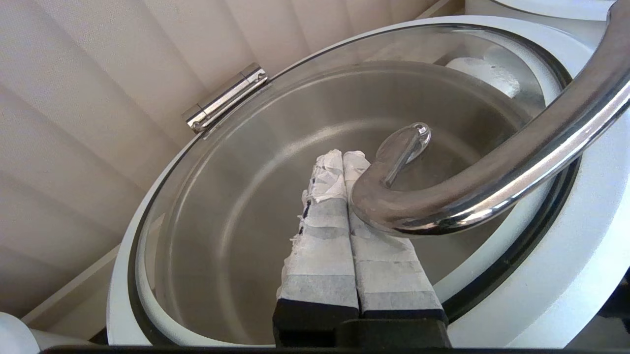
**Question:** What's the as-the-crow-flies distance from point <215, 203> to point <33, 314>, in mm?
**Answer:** It's about 295 mm.

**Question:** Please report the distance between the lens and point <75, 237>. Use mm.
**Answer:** 425 mm from the camera.

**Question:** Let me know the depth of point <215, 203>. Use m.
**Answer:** 0.351 m, roughly.

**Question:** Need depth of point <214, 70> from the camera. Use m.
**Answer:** It's roughly 0.409 m from the lens.

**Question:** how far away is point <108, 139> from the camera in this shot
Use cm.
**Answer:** Roughly 38.7 cm.

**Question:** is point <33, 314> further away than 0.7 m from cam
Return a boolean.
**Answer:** False

